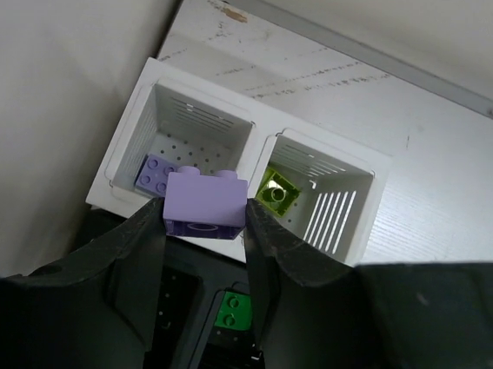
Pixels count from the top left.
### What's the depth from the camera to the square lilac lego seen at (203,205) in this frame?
approximately 5.2 inches

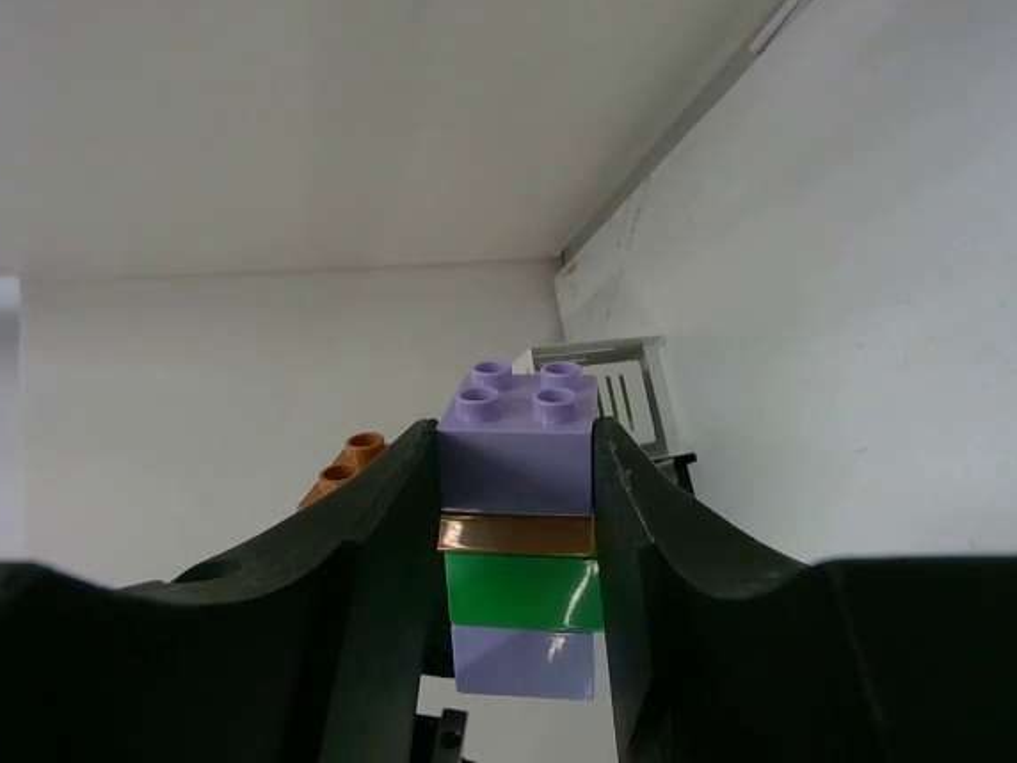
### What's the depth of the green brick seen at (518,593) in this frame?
approximately 5.9 inches

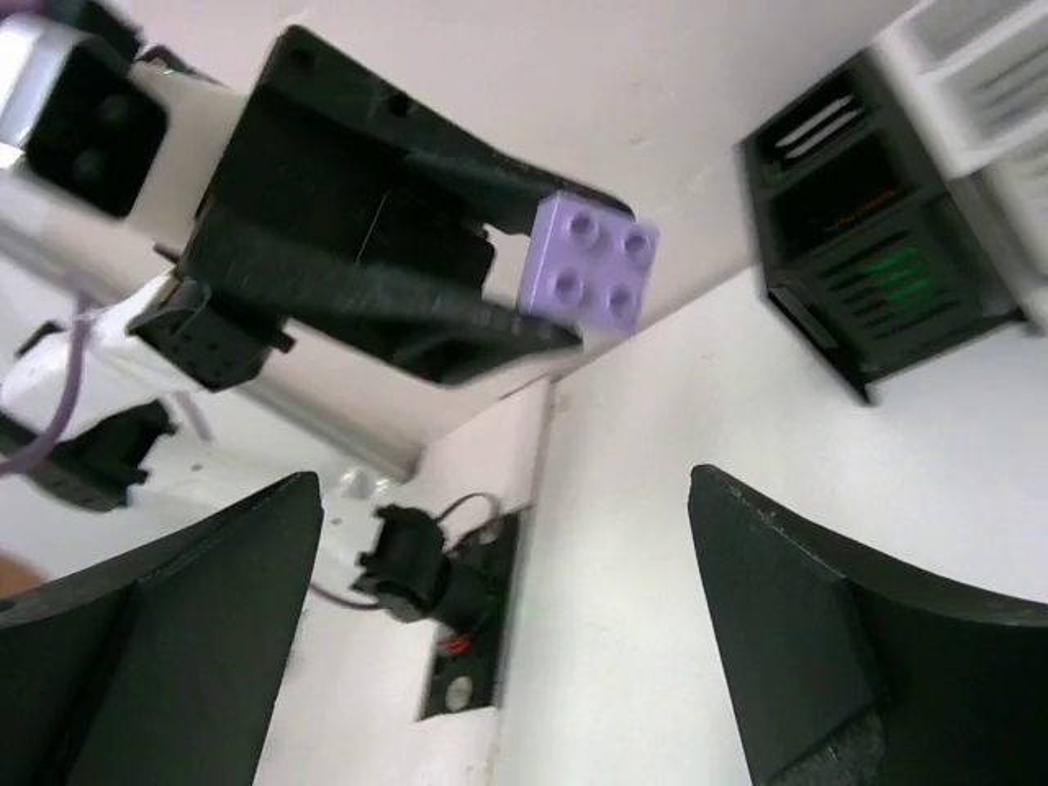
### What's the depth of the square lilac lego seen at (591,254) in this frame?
approximately 7.0 inches

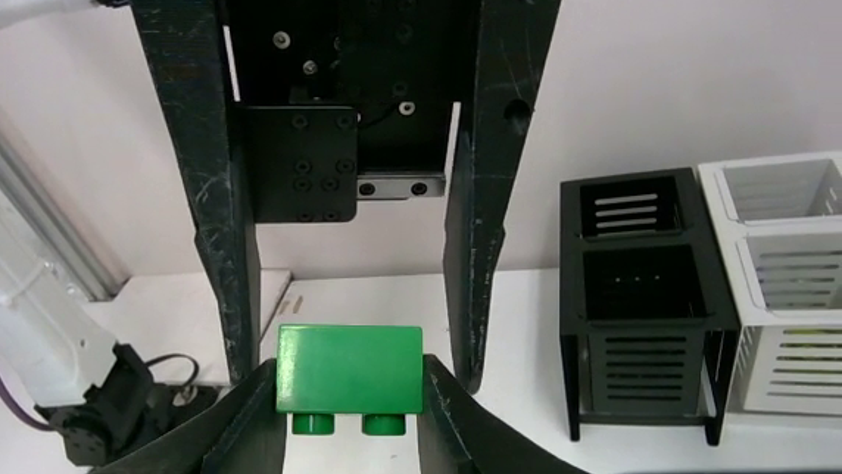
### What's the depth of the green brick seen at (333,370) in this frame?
approximately 5.0 inches

